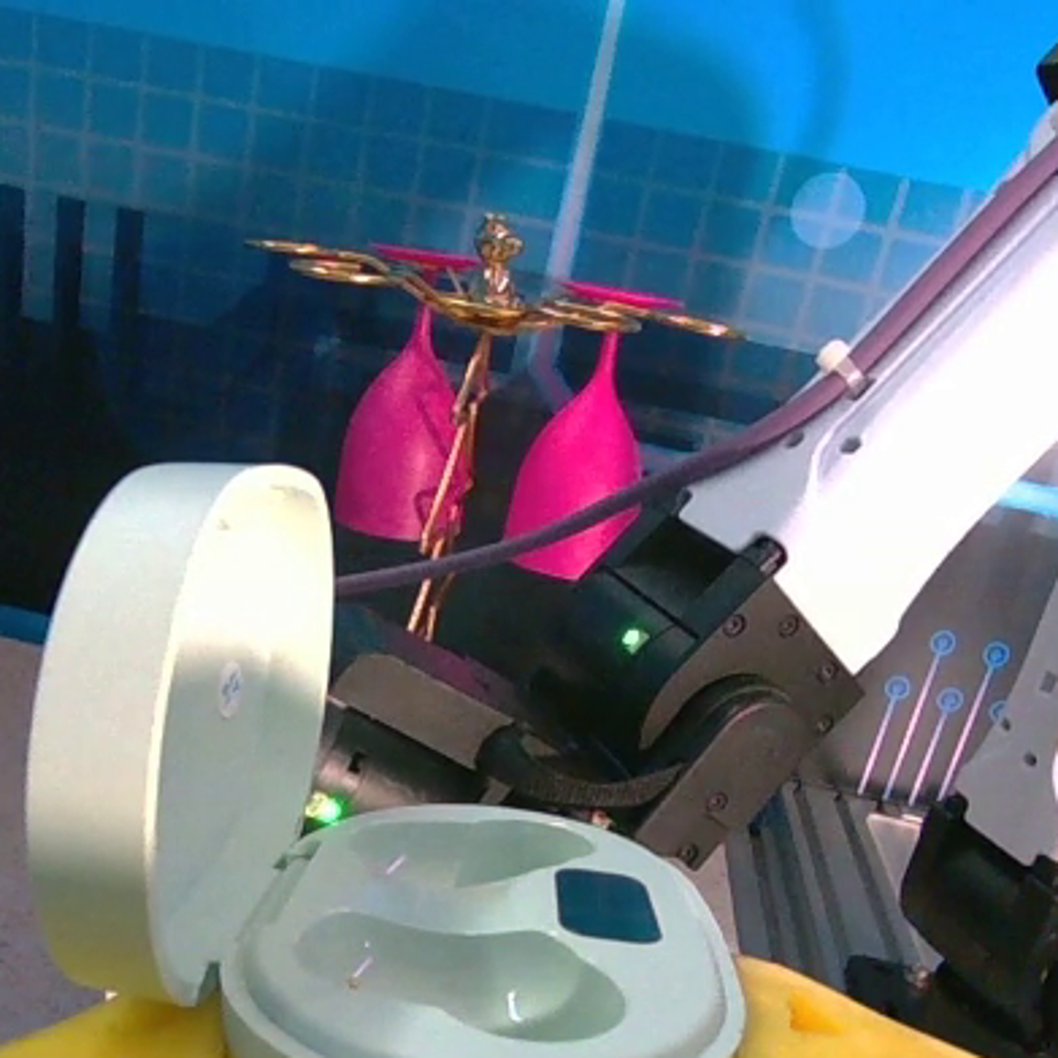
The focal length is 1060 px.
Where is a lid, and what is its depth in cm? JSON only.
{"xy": [144, 837], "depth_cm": 6.0}
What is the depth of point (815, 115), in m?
0.624
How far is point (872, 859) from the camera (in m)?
0.676
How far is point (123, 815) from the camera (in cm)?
6.0
